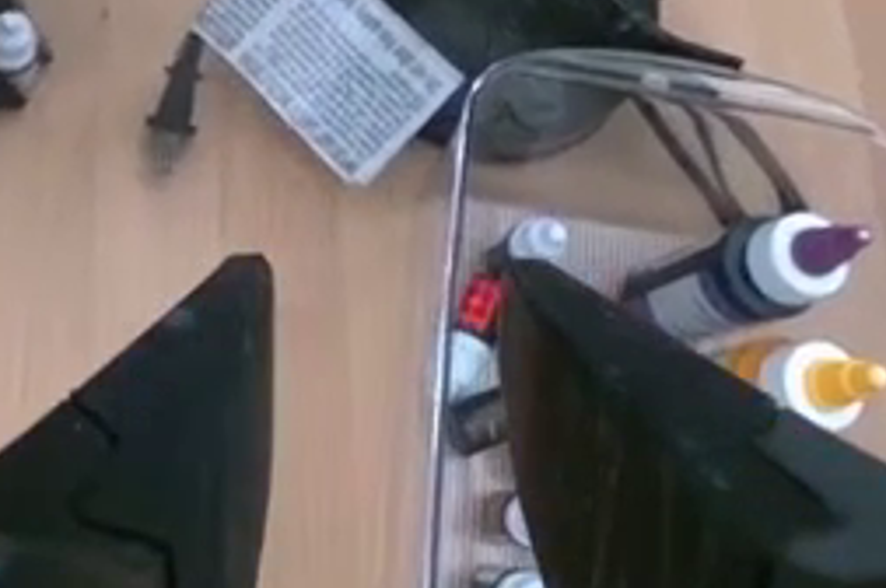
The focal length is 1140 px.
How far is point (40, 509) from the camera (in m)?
0.062
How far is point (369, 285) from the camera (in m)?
0.432
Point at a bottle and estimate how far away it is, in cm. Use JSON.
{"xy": [747, 281], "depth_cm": 37.1}
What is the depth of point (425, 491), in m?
0.411
